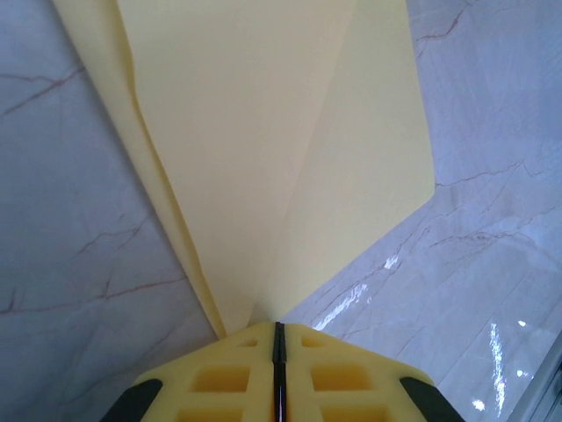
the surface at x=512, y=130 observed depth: 159 millimetres.
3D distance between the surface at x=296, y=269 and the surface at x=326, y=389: 33 millimetres.
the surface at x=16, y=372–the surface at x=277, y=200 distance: 63 millimetres.
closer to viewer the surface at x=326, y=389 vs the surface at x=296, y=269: The surface at x=326, y=389.
